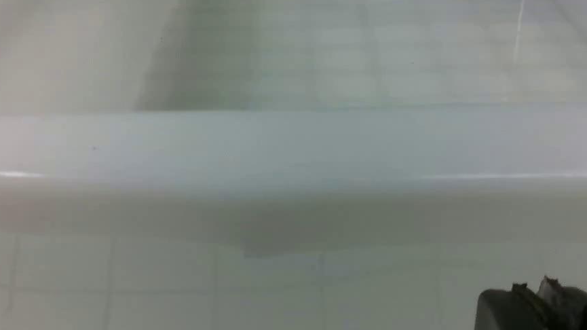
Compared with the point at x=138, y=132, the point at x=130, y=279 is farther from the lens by 1.7 inches.
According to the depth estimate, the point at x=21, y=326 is 7.7 inches from the camera.
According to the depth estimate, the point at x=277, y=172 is 4.8 inches from the camera.
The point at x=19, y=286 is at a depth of 7.1 inches.
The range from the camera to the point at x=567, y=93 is 16.5 inches.
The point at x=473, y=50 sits 18.5 inches from the camera.
